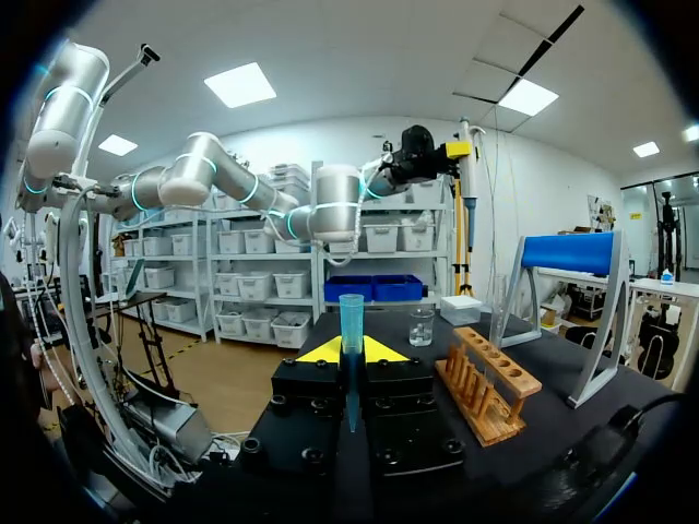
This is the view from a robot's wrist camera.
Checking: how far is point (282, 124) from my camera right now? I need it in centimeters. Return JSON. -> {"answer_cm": 254.6}
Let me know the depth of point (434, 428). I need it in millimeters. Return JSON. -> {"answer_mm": 68}
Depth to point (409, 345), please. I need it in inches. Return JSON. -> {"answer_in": 21.3}
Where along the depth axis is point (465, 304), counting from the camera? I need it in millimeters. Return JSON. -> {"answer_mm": 650}
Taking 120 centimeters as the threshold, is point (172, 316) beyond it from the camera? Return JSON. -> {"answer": true}
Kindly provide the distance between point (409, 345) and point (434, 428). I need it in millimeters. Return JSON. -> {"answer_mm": 511}
